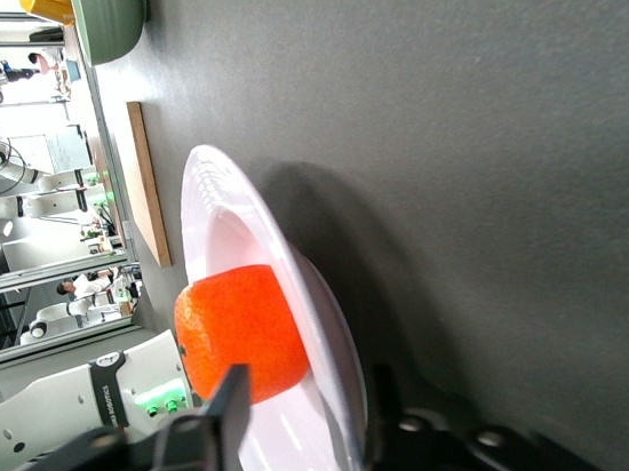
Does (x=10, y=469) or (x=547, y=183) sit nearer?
(x=547, y=183)

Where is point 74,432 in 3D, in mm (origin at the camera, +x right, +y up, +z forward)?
(-384, -317, 713)

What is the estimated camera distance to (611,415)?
0.288ft

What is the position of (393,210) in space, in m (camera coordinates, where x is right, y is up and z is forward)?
(0.025, 0.008, 0.139)

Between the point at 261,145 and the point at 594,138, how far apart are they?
170 mm

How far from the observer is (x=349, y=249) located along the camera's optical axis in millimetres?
170

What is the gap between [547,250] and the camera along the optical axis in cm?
9.3

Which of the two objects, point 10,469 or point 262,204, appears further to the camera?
point 10,469

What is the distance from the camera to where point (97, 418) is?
2.389ft

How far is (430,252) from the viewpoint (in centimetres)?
12.8

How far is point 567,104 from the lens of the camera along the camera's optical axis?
83mm

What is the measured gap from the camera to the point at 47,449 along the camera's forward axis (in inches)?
27.16

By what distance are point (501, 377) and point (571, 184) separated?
0.055 m

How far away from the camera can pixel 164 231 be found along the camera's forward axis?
0.641 m

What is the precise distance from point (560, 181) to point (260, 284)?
0.452ft

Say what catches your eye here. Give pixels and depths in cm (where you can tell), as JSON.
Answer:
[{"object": "orange", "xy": [239, 330], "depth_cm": 18.8}, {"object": "plate", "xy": [216, 209]}]

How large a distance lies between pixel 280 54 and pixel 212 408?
5.49 inches

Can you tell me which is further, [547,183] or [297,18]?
[297,18]
